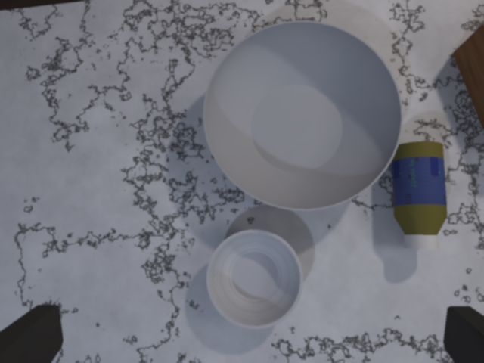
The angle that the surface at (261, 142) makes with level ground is 0°.
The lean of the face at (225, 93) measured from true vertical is 42°.
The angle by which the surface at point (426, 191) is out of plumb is 83°.
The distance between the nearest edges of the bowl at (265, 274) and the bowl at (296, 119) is 3 centimeters.
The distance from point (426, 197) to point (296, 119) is 15 centimeters.
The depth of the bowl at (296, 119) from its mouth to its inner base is 5 centimeters.
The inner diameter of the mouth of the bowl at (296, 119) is 19 centimeters.
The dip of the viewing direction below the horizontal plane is 81°.
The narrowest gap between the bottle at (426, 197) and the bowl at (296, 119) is 1 centimeter.
